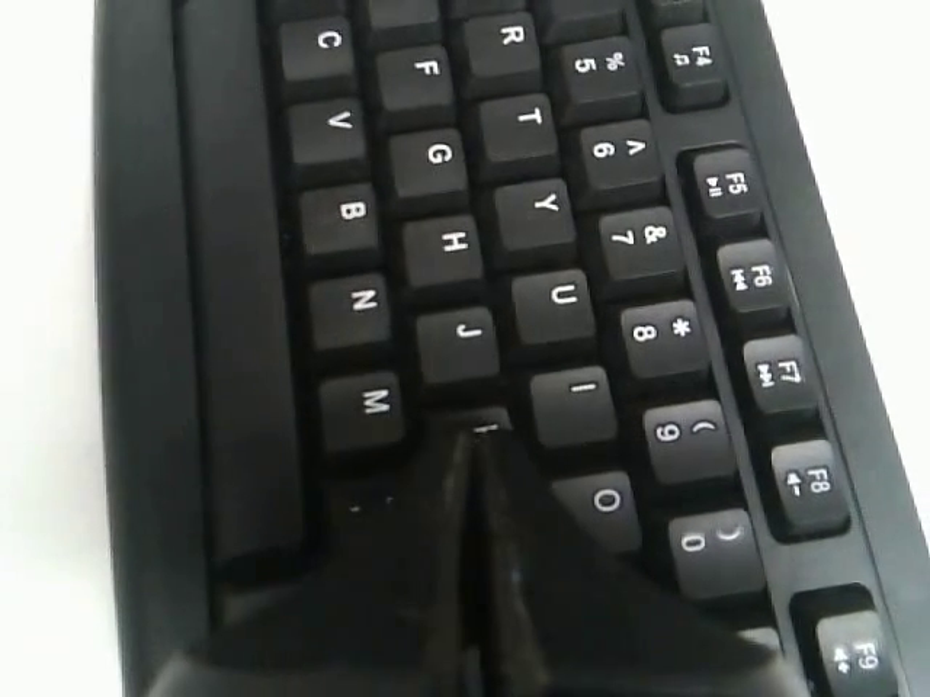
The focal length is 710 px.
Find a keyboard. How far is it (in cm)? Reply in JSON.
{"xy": [534, 218], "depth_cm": 14.0}
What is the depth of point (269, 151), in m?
0.144
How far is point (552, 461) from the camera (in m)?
0.129
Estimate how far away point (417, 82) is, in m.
0.147
